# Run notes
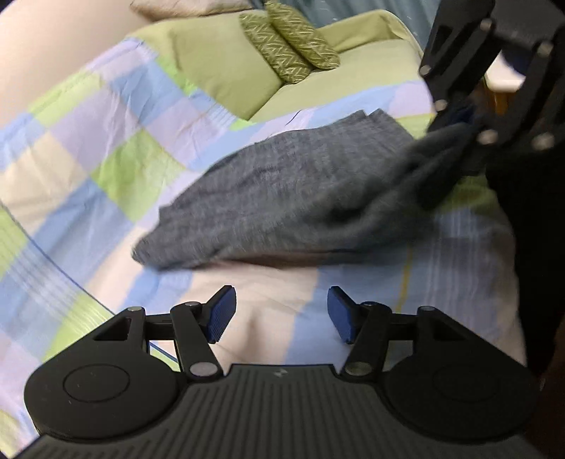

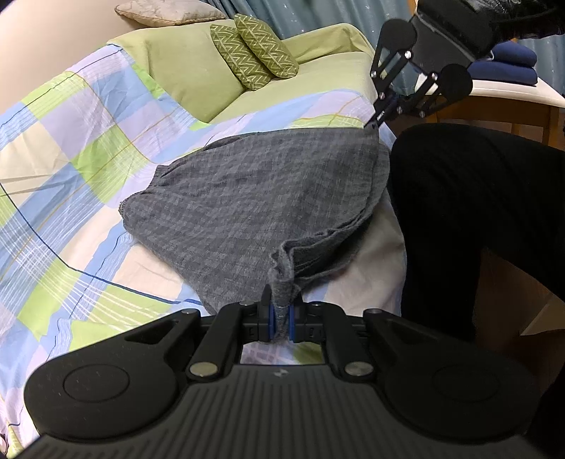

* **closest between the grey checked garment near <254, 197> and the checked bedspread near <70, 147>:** grey checked garment
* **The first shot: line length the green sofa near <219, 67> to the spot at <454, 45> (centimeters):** 74.2
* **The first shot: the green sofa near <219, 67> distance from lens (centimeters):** 66.6
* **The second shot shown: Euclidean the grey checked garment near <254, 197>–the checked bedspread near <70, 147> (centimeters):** 50.2
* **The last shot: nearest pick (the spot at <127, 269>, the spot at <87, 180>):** spot at <127, 269>
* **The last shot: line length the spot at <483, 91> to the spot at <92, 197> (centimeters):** 85.6
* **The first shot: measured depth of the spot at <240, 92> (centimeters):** 72.6
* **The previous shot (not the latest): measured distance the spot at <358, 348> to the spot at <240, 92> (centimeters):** 81.7
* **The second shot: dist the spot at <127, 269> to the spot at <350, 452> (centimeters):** 33.5
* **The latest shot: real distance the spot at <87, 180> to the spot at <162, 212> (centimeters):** 34.4
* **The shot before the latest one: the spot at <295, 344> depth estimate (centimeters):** 15.1
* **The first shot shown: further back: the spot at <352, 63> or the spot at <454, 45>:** spot at <352, 63>
